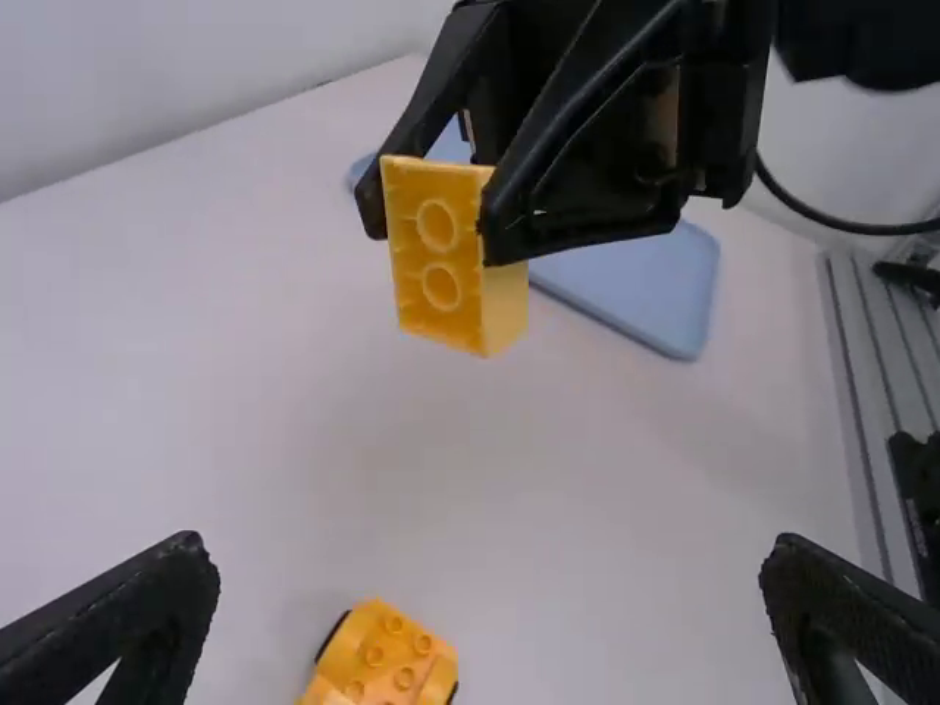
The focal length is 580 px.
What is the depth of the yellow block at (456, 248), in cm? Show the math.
Physical span ≈ 4.3 cm
Endpoints: (447, 164), (468, 351)
Apparent span = √((468 − 447)² + (351 − 164)²) = 188 px
Distance from the camera = focal length × physical span ÷ apparent span = 580 × 4.3 ÷ 188 = 13.3 cm
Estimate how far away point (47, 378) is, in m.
0.32
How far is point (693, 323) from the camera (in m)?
0.56
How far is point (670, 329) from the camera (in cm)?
54.1
